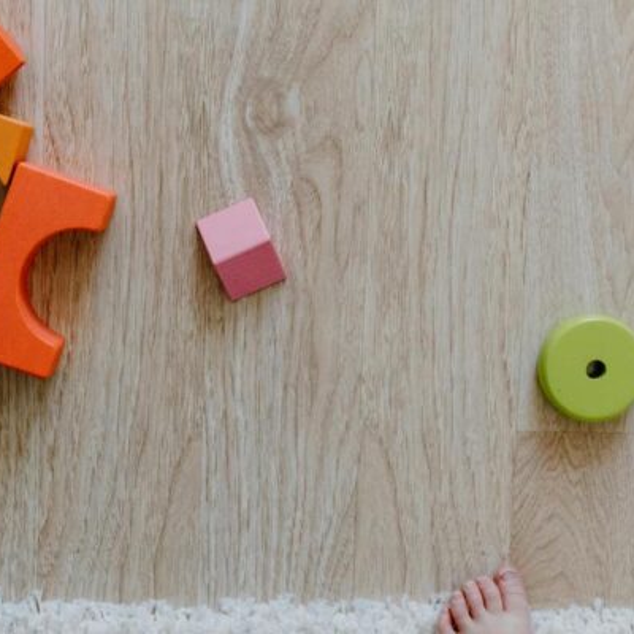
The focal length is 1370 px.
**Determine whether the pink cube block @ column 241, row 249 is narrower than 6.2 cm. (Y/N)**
Y

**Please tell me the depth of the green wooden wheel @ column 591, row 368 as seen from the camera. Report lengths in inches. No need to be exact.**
28 in

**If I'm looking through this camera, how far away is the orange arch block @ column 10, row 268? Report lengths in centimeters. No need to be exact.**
67 cm

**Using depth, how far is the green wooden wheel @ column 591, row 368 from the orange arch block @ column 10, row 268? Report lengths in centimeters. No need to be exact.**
30 cm

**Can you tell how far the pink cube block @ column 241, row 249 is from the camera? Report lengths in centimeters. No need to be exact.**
68 cm

